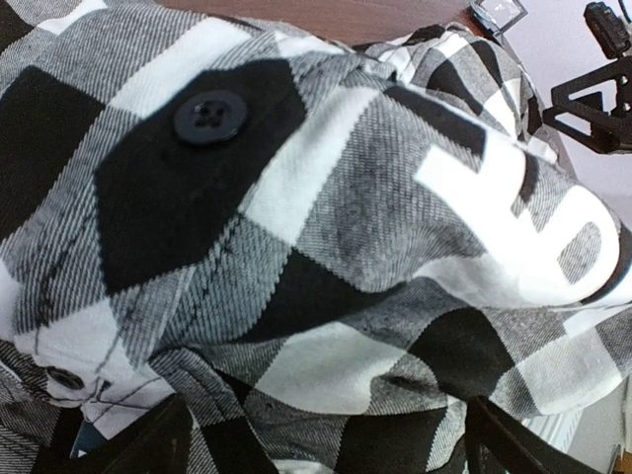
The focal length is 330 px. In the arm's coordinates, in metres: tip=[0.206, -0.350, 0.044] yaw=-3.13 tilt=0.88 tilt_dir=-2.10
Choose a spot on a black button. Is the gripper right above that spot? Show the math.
Black button: pixel (209, 117)
Going straight down, the gripper lands at: (277, 401)
Error right in the image: about -0.049 m
Error up in the image: about 0.062 m
Image right, in the arm's axes = (cos(yaw), sin(yaw)) = (cos(-3.13), sin(-3.13)) = (-1.000, -0.012)
Image up, in the arm's axes = (-sin(yaw), cos(yaw)) = (0.012, -1.000)
Move = error right * image right + error up * image up = -0.049 * (-1.000, -0.012) + 0.062 * (0.012, -1.000) = (0.050, -0.061) m
Target = tip + move = (0.206, -0.350) + (0.050, -0.061) = (0.256, -0.411) m
Distance to move = sqrt(0.050^2 + (-0.061)^2) = 0.079 m
Lined up (within 0.02 m)? 0.079 >= 0.02, so no
